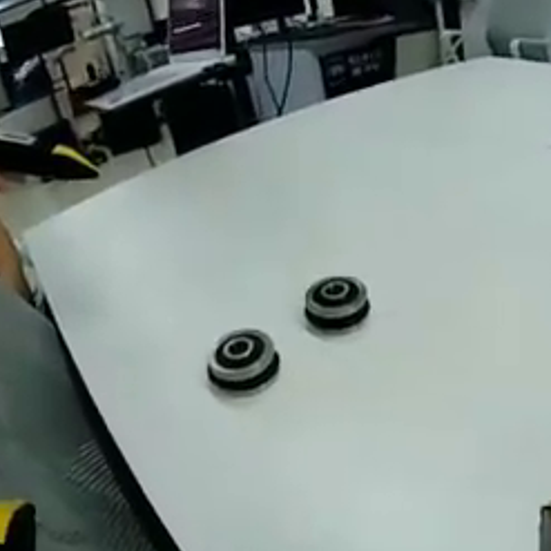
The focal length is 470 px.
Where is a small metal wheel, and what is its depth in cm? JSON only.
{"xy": [242, 360], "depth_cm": 27.8}
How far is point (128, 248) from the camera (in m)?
0.486
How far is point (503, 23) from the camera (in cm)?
195.4
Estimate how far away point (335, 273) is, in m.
0.367
